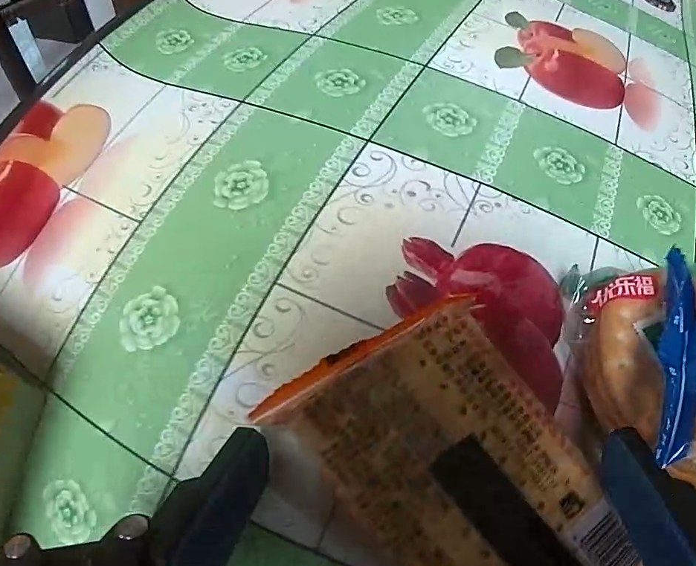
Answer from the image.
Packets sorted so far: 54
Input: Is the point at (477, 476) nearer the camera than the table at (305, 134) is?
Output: yes
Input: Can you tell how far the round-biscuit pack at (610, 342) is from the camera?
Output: 10.8 cm
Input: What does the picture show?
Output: A gripper's two dark fingers are near a brown and orange food packet on a table with a green and white fruit-patterned cover, with another clear and blue packet at the right.
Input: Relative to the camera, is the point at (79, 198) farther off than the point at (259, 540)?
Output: yes
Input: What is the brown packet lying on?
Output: A green and white patterned table cover
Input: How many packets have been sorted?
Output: 54 packets
